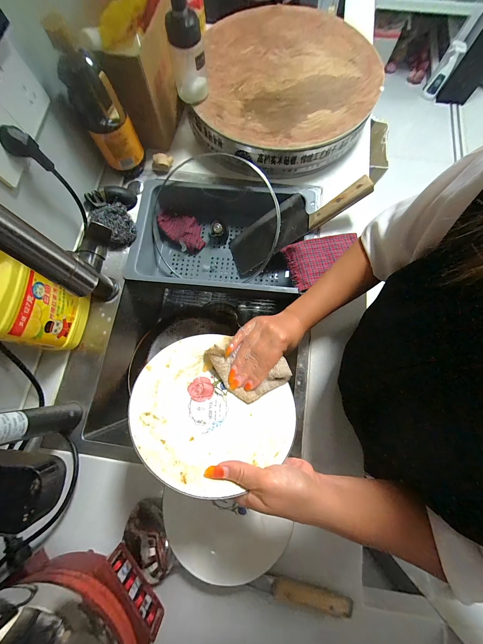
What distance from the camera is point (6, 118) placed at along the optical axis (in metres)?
0.333

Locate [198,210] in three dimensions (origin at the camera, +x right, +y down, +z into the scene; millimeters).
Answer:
(-107, -278, 594)

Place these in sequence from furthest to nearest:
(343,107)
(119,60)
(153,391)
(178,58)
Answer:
(343,107) > (178,58) > (119,60) > (153,391)

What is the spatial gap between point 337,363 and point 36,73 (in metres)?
0.684

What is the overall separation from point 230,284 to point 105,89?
387 mm

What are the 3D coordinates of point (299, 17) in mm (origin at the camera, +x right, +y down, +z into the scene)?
(146, -770, 603)

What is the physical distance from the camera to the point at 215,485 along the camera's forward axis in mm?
234

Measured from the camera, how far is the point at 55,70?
37.9 centimetres

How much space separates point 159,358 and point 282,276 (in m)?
0.371

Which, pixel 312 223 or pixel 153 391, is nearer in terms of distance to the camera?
pixel 153 391

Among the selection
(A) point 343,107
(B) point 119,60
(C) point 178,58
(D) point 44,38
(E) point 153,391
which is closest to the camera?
(E) point 153,391

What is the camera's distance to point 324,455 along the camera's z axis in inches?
15.54

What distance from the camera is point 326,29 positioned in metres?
0.581

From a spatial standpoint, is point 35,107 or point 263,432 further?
point 35,107

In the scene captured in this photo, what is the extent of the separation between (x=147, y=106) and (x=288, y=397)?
635 millimetres

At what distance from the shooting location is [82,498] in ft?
1.281

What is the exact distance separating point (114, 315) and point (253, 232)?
35.9 cm

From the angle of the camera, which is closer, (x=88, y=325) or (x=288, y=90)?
(x=88, y=325)

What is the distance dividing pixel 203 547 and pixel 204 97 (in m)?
0.833

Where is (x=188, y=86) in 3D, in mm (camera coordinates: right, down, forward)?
(-113, -497, 503)

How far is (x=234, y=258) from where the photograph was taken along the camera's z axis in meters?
0.596

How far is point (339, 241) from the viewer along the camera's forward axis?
49.4cm

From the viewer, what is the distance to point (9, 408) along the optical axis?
0.408m
